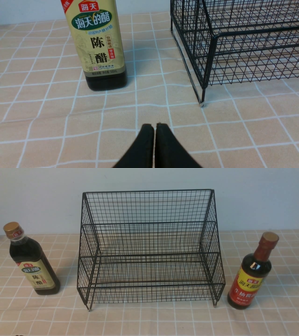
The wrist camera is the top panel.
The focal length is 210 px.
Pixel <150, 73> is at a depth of 14.2 in.
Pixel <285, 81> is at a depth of 13.3 in.
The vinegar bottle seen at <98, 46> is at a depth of 10.8 in.
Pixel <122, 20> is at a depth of 20.6 in.
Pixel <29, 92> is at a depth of 13.3 in.
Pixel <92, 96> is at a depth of 12.7 in.
